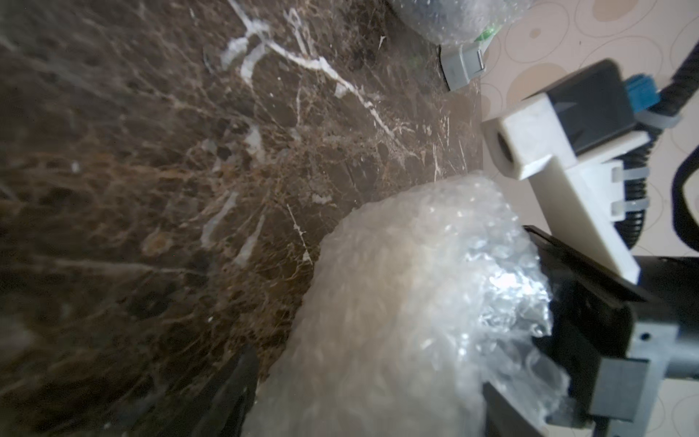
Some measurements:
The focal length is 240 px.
The surface at [399, 35] has a depth from the camera of 223 millimeters.
Seen from the camera, the surface at [186, 327] lies at a depth of 88 millimeters.
The camera sees the surface at [545, 183] at a depth of 124 millimeters.
From the lens, the surface at [378, 137] is about 191 millimeters away.
The camera is separated from the surface at [631, 105] by 100 millimeters.
The camera is separated from the surface at [168, 95] by 85 millimeters.
The camera is separated from the surface at [245, 281] by 106 millimeters.
